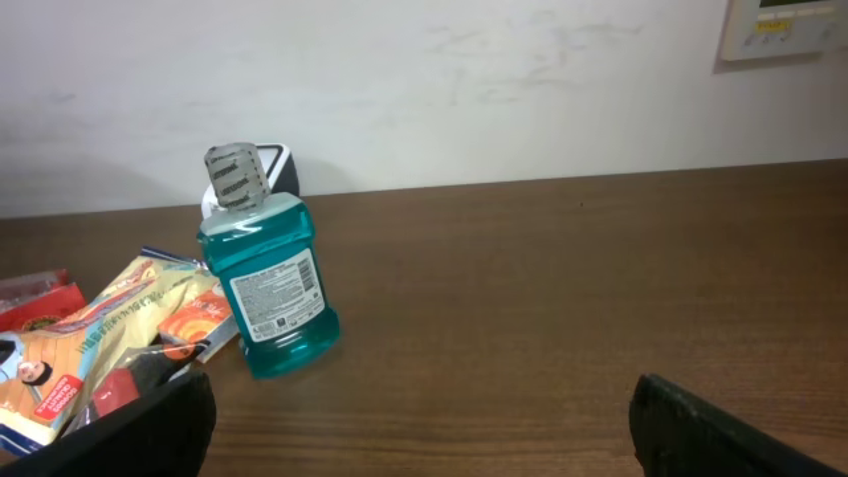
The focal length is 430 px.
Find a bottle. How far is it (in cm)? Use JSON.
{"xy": [255, 237], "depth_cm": 27.9}
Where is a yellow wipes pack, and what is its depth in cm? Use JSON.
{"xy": [57, 358], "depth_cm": 30.7}
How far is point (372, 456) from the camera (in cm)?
26.8
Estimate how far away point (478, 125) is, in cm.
58.5
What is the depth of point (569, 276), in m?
0.41
